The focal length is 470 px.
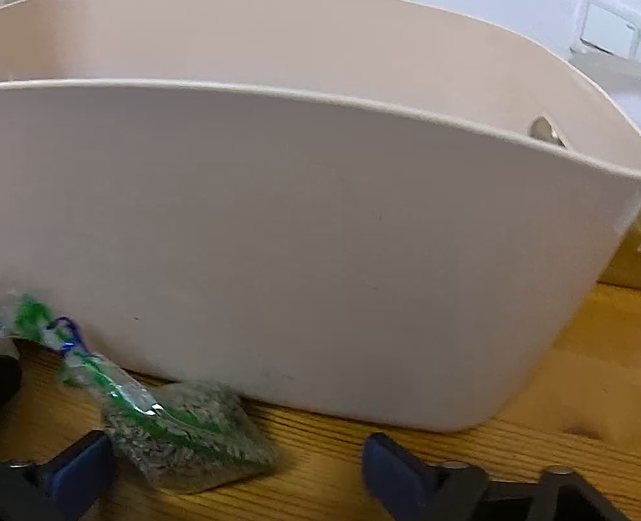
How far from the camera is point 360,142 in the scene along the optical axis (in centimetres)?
8.5

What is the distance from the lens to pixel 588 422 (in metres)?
0.18

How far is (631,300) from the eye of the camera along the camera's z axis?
0.25 m

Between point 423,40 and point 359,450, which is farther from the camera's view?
point 423,40

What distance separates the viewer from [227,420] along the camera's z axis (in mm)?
135

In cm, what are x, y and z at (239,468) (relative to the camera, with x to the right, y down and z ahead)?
(-2.3, 6.2, 13.2)

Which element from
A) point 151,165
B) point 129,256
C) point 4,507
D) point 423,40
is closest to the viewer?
point 4,507

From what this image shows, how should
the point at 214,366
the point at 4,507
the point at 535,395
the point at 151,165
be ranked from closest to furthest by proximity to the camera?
the point at 4,507, the point at 151,165, the point at 214,366, the point at 535,395

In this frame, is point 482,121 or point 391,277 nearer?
point 391,277

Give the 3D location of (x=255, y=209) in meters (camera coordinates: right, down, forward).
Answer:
(-0.013, -0.011, 0.098)

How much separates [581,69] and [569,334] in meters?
0.14

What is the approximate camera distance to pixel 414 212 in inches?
3.73

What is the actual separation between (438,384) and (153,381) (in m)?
0.10

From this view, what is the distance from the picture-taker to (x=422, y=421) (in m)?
0.15

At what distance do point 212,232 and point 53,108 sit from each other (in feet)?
0.15

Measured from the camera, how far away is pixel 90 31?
256mm

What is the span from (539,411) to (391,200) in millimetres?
138

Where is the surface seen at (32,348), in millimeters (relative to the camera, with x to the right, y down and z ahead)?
(-115, 33, 167)

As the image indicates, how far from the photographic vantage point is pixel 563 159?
82 millimetres

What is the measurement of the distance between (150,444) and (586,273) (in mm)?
118

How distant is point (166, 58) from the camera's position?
0.880 feet

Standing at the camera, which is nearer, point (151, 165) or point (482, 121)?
point (151, 165)

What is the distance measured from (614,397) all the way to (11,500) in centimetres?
23.5
